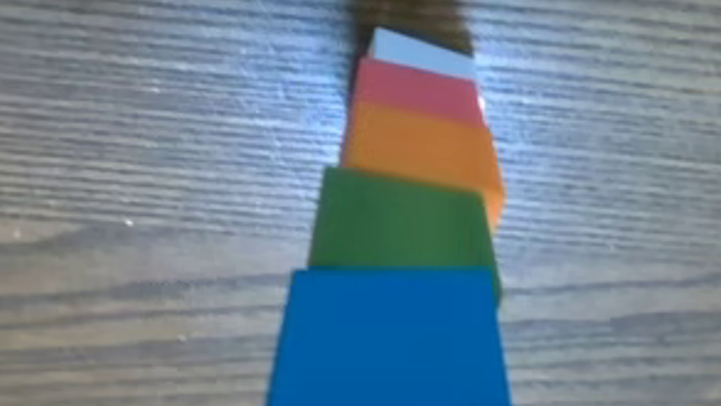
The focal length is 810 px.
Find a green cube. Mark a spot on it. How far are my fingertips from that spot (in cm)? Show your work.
Where the fingertips would meet: at (372, 393), depth ≈ 9.9 cm
Green cube: at (392, 222), depth ≈ 11.9 cm
Forward = object depth − fingertip depth = 11.9 − 9.9 = 2.0 cm
Right of the fingertips ≈ 0.3 cm
Down from the fingertips ≈ -1.9 cm
Total distance = √(forward² + right² + down²) = √(2.0² + 0.3² + (-1.9)²) = 2.8 cm
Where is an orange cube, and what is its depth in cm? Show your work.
Position in the image: (409, 146)
Opposite edges: (350, 119), (501, 181)
Span in the image = √((501 − 350)² + (181 − 119)²) = 163 px
Actual span ≈ 2.8 cm
Depth = focal length × actual span ÷ span in the image = 810 × 2.8 ÷ 163 = 13.9 cm
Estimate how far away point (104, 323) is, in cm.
23.8
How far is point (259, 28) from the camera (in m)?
0.197
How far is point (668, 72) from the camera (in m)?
0.200
